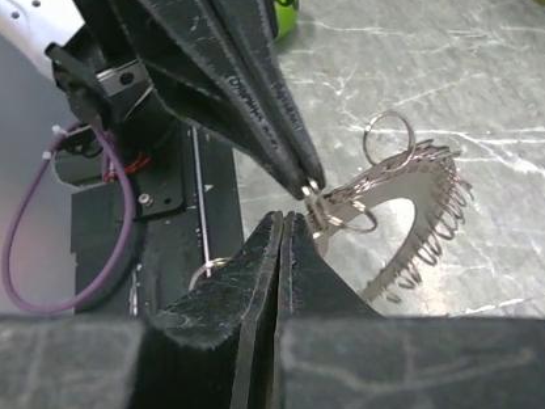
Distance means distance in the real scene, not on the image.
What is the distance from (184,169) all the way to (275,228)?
39.9 cm

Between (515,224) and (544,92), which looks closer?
(515,224)

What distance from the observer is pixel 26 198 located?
1.756ft

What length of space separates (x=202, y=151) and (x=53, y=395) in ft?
1.651

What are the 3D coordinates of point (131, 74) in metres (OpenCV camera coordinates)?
(-0.058, -0.054, 0.210)

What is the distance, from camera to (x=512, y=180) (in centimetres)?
44.4

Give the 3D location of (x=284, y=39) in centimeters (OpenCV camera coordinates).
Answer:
(1.4, -18.7, 57.3)

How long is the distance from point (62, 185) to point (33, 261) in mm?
81

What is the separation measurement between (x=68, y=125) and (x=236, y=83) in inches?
18.34

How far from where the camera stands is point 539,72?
0.487 m

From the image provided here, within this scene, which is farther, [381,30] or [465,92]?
[381,30]

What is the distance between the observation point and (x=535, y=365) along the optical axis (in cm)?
3.2

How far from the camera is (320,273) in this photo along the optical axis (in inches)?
3.89

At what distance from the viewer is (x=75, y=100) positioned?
0.428 metres

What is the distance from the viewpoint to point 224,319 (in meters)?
0.078

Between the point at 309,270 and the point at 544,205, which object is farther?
the point at 544,205

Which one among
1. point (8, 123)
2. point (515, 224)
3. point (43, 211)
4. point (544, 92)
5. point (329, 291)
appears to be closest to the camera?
point (329, 291)

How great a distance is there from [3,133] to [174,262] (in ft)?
0.907

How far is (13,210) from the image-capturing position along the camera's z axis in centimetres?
53.6

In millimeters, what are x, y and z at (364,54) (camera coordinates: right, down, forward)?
(100, -162, 541)

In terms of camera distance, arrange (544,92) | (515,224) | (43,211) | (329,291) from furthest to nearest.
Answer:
(43,211), (544,92), (515,224), (329,291)

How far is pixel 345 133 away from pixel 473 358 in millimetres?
480

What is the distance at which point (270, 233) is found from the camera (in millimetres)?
126
